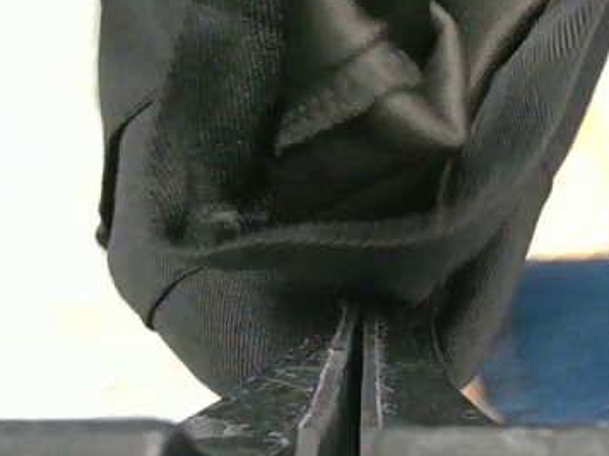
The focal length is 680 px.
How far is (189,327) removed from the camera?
0.521ft

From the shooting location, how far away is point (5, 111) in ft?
1.299

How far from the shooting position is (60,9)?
41.3 centimetres

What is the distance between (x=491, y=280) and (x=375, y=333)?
44 millimetres

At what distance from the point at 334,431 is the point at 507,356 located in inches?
6.22

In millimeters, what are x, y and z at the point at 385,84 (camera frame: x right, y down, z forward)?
(14, -25, 117)

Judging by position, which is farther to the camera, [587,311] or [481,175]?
[587,311]

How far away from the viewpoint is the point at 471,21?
5.27 inches

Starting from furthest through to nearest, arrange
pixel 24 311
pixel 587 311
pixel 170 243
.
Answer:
pixel 24 311, pixel 587 311, pixel 170 243

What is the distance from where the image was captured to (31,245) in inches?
15.38

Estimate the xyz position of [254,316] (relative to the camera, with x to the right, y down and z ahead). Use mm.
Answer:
(-10, 19, 146)

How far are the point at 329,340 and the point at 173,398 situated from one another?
1.027 feet

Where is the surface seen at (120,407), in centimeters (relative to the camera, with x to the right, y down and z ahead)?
(-10.2, 10.1, 39.4)

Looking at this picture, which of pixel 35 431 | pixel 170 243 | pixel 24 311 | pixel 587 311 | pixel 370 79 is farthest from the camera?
pixel 24 311

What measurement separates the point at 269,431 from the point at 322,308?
2.34 inches

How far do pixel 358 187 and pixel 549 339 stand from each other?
4.86 inches

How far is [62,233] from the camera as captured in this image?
0.396 metres

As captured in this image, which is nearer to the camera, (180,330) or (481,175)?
(481,175)

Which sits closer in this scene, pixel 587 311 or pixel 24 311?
pixel 587 311

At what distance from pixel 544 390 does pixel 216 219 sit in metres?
0.130

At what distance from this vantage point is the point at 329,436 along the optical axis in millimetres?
73

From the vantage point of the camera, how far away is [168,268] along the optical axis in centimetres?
15.5

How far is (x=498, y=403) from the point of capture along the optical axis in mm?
214
